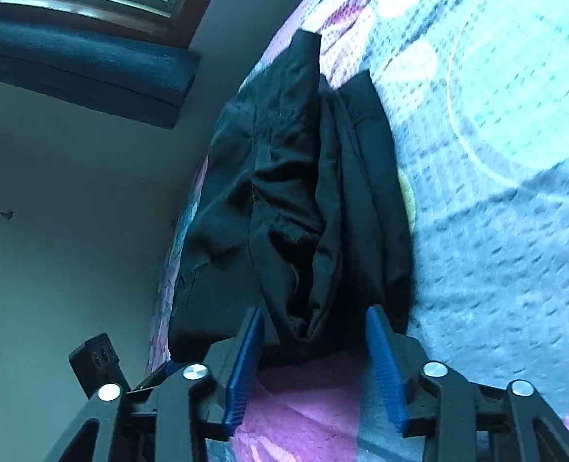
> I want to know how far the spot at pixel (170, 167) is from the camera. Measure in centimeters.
128.9 centimeters
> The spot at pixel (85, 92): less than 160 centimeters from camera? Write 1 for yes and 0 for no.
1
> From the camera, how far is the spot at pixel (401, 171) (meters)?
0.179 meters
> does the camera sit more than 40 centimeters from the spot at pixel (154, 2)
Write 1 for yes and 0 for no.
1
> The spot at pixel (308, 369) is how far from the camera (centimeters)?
19.5 centimeters
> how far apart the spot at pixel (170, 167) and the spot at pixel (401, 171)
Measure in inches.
50.4 inches
